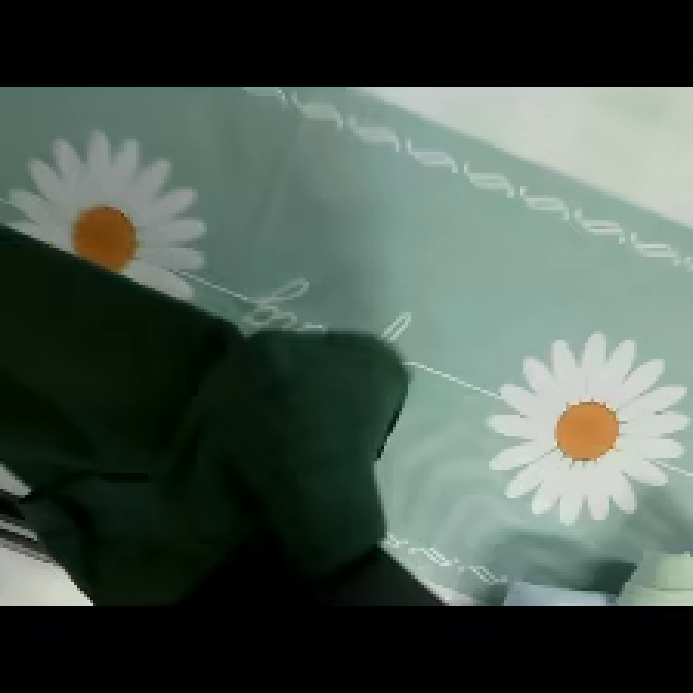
depth of point x=81, y=224 (cm): 42.0
distance from camera to point x=539, y=409 (cm): 43.5
point x=332, y=335 distance from lens (cm): 42.9
dist point x=512, y=252 to point x=332, y=335 (cm): 11.6
range to point x=512, y=252 (cm): 41.5
